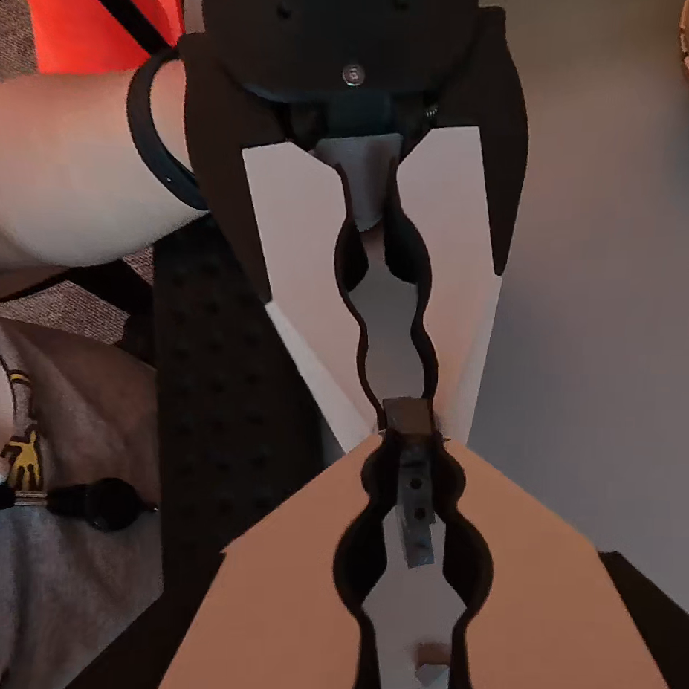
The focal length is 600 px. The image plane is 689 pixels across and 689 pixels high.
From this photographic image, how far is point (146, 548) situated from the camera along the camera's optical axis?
1.210ft

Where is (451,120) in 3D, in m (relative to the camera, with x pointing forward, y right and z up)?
(0.181, 0.031, 0.058)

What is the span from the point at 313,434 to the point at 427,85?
0.593 ft

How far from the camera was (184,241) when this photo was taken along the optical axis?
1.216 feet

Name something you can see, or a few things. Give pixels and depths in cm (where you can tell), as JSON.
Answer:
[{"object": "narrow dark plate", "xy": [415, 508], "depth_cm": 15.3}, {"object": "brown brick", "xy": [407, 417]}]

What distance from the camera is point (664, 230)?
28.9 centimetres

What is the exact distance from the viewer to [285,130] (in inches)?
7.57

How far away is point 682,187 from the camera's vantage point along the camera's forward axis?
29.2 centimetres

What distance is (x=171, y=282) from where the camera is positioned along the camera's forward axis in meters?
0.367

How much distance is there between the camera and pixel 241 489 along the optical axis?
0.312 meters

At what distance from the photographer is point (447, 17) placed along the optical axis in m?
0.182

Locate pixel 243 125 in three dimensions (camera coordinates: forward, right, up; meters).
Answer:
(0.182, -0.025, 0.054)
